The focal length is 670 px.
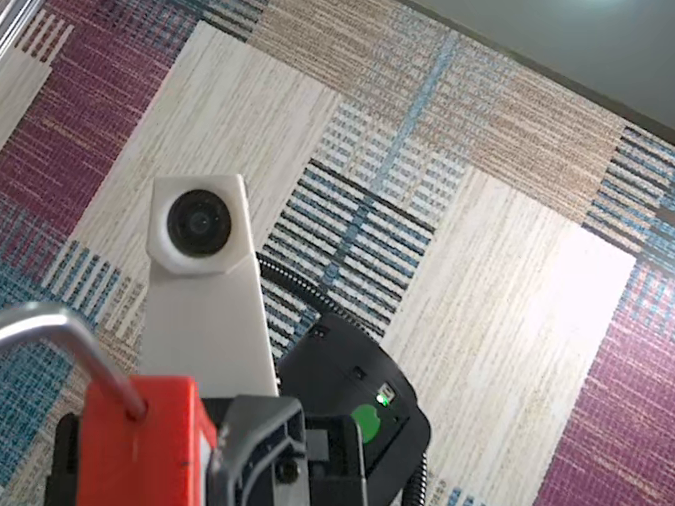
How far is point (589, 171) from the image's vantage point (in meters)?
0.845

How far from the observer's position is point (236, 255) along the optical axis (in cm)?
23.4

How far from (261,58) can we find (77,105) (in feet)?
0.769

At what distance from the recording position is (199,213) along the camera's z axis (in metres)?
0.233

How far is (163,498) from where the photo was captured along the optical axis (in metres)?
0.116

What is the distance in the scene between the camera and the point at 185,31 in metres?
0.805

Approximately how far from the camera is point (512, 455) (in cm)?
78.3

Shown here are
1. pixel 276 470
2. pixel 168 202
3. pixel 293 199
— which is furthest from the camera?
pixel 293 199

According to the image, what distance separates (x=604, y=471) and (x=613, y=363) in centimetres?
10.5

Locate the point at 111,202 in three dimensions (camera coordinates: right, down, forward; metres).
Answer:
(-0.271, -0.056, 0.760)

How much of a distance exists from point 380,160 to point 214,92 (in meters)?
0.212

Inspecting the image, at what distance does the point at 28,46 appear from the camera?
777 mm

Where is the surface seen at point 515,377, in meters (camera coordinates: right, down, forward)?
(0.179, 0.120, 0.795)

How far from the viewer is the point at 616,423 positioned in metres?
0.808

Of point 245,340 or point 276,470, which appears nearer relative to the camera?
point 276,470

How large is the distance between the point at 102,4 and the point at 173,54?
117mm

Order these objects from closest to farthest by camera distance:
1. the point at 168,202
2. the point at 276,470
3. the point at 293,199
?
1. the point at 276,470
2. the point at 168,202
3. the point at 293,199

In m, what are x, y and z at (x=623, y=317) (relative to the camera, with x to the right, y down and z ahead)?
(0.298, 0.059, 0.826)

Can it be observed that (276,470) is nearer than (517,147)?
Yes

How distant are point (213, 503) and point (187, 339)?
100mm

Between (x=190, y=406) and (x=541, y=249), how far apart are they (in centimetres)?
74.2

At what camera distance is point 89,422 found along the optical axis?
11.8cm
